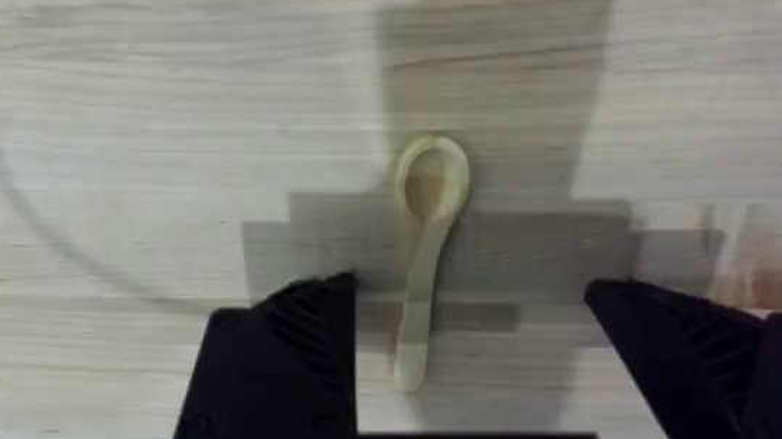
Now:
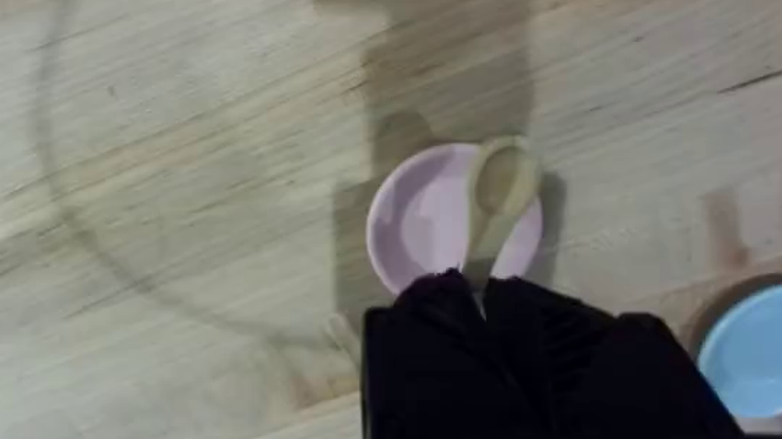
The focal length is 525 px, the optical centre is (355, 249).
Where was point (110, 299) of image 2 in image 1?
[477, 62]
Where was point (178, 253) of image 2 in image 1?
[615, 28]
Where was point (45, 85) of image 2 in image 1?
out of view
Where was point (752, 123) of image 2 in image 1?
out of view
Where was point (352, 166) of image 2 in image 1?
out of view
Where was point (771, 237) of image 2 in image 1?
out of view
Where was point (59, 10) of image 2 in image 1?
out of view
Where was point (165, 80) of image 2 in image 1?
out of view
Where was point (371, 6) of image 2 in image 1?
out of view
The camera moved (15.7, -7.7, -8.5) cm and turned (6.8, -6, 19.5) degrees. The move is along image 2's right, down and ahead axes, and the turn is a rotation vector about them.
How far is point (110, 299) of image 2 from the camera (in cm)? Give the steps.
Same point in image 1: (477, 62)
Lens distortion: small
Corrected for the turn = (477, 62) rotated by (-6.8, 6, -19.5) degrees = (471, 87)
Disparity in x = 471 - 110 = 361 px
Pixels from centre = 471 - 355 = 116 px
Depth = (focal length * move right - pixels from centre * move ahead) / disparity = (525 * 15.7 - 116 * (-8.5)) / 361 = (8242.5 - (-986)) / 361 = 9228.5 / 361 = 25.6 cm
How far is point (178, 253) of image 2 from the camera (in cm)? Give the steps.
Same point in image 1: (615, 28)
Lens distortion: small
Corrected for the turn = (615, 28) rotated by (-6.8, 6, -19.5) degrees = (590, 7)
Disparity in x = 590 - 178 = 412 px
Pixels from centre = 590 - 355 = 235 px
Depth = (focal length * move right - pixels from centre * move ahead) / disparity = (525 * 15.7 - 235 * (-8.5)) / 412 = (8242.5 - (-1997.5)) / 412 = 10240 / 412 = 24.9 cm
